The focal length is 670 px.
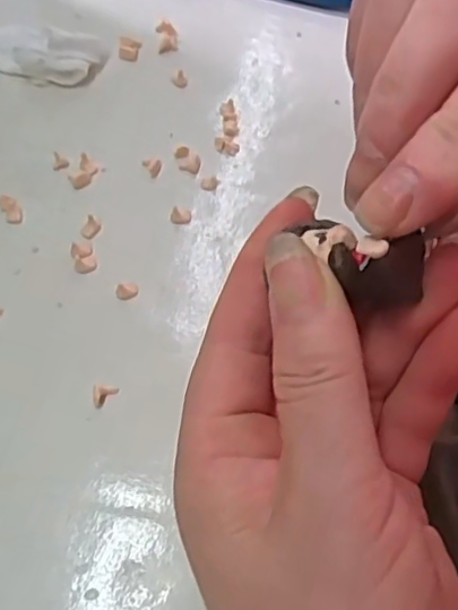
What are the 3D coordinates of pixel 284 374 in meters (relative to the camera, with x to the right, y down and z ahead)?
(0.013, 0.016, 0.154)

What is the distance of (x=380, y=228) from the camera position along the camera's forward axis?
148mm

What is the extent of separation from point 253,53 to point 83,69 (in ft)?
0.251

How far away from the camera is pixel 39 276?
0.831ft

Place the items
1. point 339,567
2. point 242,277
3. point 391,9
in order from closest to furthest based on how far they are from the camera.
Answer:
1. point 339,567
2. point 391,9
3. point 242,277

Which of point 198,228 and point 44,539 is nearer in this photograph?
point 44,539

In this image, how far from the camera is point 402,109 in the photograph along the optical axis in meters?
0.148

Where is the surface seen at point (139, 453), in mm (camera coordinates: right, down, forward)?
(-29, 48, 215)

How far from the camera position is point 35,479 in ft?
0.694

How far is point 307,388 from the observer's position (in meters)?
0.148

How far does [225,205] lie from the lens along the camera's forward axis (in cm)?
27.1

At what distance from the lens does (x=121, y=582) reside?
0.634 ft

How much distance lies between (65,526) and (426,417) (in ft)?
0.372

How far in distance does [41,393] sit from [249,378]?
8.6 centimetres

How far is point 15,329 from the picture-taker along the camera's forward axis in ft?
0.788

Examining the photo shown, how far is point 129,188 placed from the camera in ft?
0.909

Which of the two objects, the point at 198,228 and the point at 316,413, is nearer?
the point at 316,413

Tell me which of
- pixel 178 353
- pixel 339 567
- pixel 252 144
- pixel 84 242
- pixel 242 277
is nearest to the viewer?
pixel 339 567

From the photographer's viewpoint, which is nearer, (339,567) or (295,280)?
(339,567)

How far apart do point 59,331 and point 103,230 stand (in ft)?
0.151

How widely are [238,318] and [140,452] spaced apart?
0.065 meters

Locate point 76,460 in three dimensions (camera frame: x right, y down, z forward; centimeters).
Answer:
(-4.9, 5.0, 21.4)

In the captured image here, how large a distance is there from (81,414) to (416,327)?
0.379 feet
